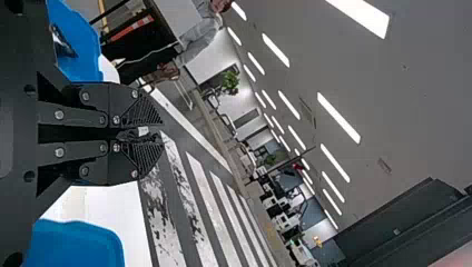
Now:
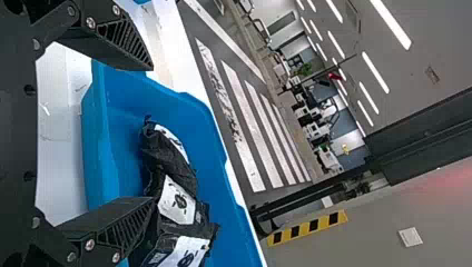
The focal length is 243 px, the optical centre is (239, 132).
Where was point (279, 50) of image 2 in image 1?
[245, 142]
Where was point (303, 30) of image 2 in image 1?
[266, 124]
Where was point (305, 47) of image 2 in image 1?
[269, 139]
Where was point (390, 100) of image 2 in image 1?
[353, 189]
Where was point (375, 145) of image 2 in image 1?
[347, 246]
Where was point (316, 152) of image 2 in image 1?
[288, 247]
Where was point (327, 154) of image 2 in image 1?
[300, 248]
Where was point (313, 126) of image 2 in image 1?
[282, 217]
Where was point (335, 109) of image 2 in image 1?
[303, 198]
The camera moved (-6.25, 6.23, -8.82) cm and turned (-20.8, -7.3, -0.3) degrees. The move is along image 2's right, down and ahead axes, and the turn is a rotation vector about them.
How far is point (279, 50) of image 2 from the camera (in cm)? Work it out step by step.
Match in image 1: (245, 142)
Lens distortion: small
Corrected for the turn = (245, 142) rotated by (20.8, 7.3, 0.3) degrees = (278, 51)
Parallax in x = 278 - 279 = -1 px, too small to triangulate
Estimated depth ≈ 892.3 cm
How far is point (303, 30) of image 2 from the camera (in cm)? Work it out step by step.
Match in image 1: (266, 124)
Lens distortion: small
Corrected for the turn = (266, 124) rotated by (20.8, 7.3, 0.3) degrees = (302, 29)
Parallax in x = 302 - 303 = -1 px, too small to triangulate
Estimated depth ≈ 846.7 cm
